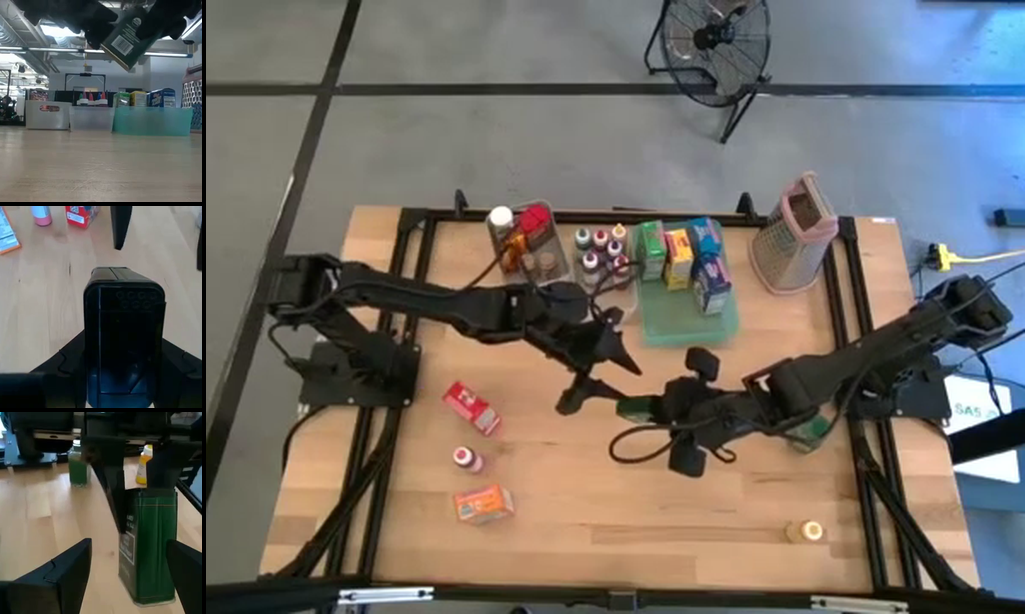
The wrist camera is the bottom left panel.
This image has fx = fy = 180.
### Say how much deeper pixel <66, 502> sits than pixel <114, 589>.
13 cm

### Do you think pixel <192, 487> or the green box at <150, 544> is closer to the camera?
The green box at <150, 544>

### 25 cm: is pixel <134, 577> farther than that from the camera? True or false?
False

